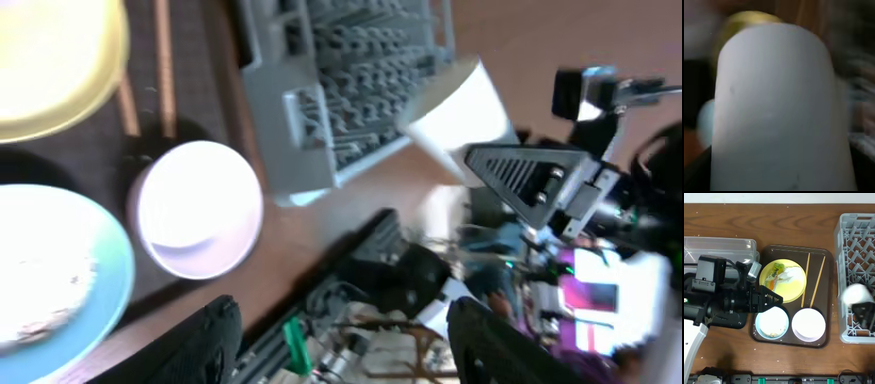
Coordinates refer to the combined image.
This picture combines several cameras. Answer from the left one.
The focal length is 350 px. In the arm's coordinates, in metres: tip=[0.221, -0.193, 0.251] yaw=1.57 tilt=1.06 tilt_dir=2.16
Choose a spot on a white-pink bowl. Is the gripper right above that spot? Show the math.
White-pink bowl: pixel (198, 208)
Going straight down, the gripper lands at: (36, 249)
Gap right in the image ≈ 0.122 m
Gap up in the image ≈ 0.030 m
Image right, in the arm's axes = (cos(yaw), sin(yaw)) = (cos(1.57), sin(1.57)) = (0.001, 1.000)
Image up, in the arm's axes = (-sin(yaw), cos(yaw)) = (-1.000, 0.001)
Move = gap right · image right + gap up · image up = 0.122 · (0.001, 1.000) + 0.030 · (-1.000, 0.001) = (-0.030, 0.122) m
Target = tip + move = (0.221, -0.193) + (-0.030, 0.122) = (0.191, -0.071) m
Length of the move = √((-0.030)² + 0.122²) = 0.126 m
Lined up (within 0.02 m)? 0.126 ≥ 0.02, so no
